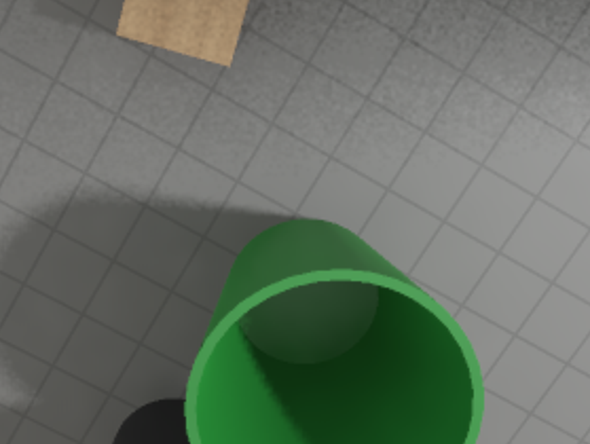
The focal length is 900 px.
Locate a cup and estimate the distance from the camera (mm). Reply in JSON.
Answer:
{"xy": [330, 387], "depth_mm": 323}

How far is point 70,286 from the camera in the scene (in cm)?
32.4

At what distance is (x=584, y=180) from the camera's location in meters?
0.329

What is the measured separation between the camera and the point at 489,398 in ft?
1.157

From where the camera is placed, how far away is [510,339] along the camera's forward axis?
1.134ft

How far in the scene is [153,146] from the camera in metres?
0.311

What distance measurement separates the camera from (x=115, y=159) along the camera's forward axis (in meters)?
0.312

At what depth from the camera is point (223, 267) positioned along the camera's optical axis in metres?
0.327

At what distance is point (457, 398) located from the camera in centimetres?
26.7

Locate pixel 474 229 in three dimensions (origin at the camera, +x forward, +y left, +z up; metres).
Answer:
(0.331, -0.064, -0.003)
